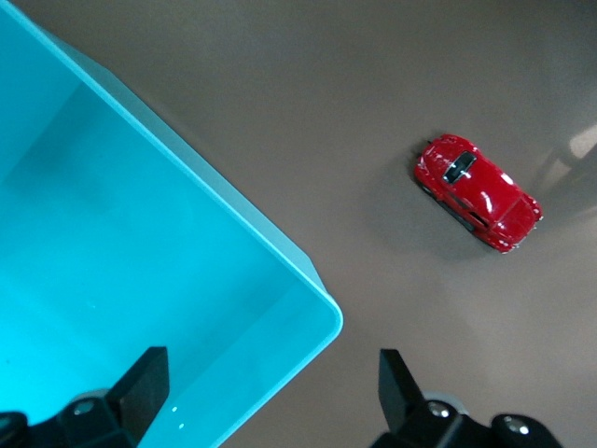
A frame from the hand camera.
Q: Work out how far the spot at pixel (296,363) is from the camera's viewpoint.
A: Looks like 21.0 centimetres.
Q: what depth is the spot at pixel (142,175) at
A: I'd estimate 28.0 centimetres.
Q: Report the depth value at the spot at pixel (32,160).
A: 27.4 centimetres or so.
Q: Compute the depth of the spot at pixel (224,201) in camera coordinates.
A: Looks like 19.9 centimetres.
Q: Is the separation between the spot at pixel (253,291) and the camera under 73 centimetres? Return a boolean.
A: True
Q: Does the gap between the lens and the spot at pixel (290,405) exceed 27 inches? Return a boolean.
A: False
